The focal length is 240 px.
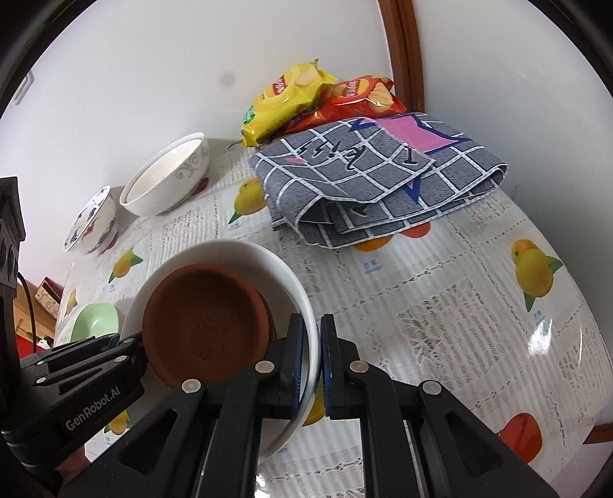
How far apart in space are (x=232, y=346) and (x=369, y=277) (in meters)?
0.129

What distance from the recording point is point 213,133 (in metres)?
0.420

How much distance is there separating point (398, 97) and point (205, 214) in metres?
0.503

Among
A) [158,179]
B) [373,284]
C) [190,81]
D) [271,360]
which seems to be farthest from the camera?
[158,179]

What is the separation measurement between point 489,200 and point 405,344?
19.3cm

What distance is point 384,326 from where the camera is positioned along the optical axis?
0.574ft

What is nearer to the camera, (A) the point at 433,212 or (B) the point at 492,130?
(A) the point at 433,212

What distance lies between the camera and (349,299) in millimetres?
195

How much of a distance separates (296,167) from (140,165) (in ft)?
1.394

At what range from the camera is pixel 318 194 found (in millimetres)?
177

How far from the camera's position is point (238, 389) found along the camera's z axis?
0.212 ft

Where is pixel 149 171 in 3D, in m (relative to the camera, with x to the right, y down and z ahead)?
(-0.338, -0.187, 0.383)

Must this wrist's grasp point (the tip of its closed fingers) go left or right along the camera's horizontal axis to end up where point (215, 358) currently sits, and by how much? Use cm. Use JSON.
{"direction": "left", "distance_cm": 5.3}

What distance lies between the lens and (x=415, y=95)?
0.411 metres

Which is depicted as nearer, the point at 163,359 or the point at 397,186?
the point at 163,359

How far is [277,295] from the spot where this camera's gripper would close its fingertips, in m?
0.027

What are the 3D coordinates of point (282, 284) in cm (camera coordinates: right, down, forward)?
(-1.5, 1.2, 11.9)

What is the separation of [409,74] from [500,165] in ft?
1.258

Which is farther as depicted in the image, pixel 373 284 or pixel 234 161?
pixel 234 161

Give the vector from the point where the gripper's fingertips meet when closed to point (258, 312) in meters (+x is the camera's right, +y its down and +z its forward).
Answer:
(-0.027, -0.012, -0.016)

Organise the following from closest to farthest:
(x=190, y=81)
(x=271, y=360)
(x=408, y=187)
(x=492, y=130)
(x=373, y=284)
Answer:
1. (x=271, y=360)
2. (x=373, y=284)
3. (x=408, y=187)
4. (x=492, y=130)
5. (x=190, y=81)

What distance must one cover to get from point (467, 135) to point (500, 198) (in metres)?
0.249

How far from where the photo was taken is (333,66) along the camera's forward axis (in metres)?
0.374

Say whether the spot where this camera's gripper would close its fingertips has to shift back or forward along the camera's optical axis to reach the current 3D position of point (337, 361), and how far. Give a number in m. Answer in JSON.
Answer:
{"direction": "back", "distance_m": 0.047}

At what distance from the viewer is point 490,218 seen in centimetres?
20.0

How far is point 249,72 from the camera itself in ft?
1.137

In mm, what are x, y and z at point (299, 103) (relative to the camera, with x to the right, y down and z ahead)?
(-17, -240, 303)
